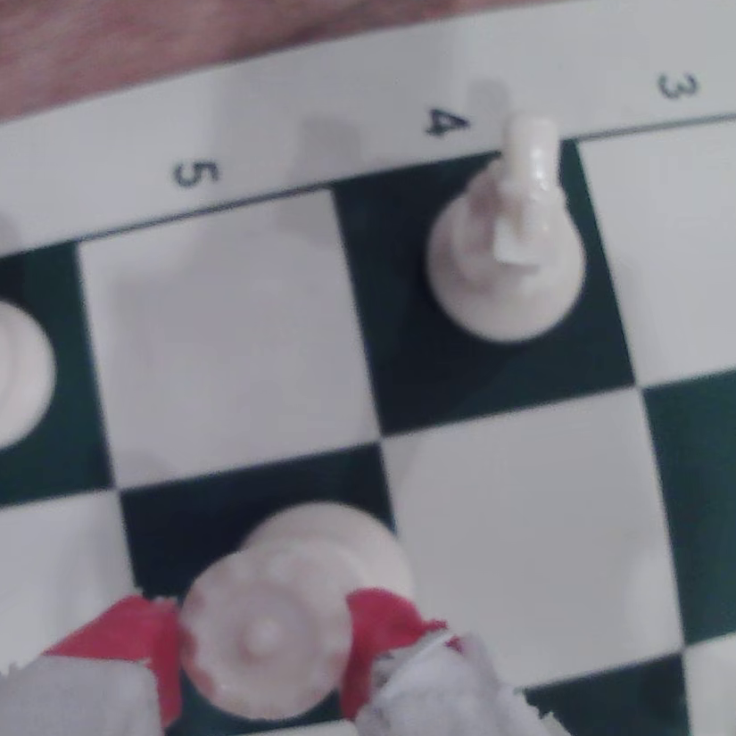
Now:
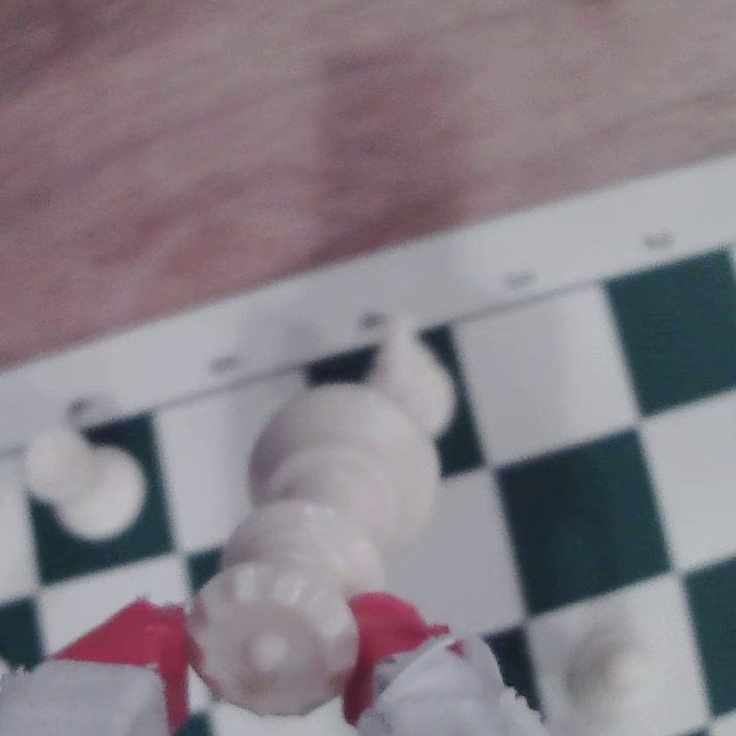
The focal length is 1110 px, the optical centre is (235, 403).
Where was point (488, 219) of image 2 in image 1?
out of view
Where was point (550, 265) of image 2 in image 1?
[723, 73]
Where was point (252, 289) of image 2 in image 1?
[248, 53]
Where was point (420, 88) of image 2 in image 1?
out of view
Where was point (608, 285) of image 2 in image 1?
out of view
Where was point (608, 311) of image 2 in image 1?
out of view
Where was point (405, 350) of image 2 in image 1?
[538, 177]
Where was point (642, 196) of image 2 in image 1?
out of view
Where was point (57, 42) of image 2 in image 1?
out of view
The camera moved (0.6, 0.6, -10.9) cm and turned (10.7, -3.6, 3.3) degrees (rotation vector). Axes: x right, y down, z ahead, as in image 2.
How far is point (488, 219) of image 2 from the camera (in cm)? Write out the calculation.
Match in image 1: out of view, so can't triangulate
Depth ≈ 27.1 cm
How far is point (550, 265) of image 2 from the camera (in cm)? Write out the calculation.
Match in image 1: (723, 73)
Lens distortion: too large to triangulate
Depth ≈ 26.3 cm
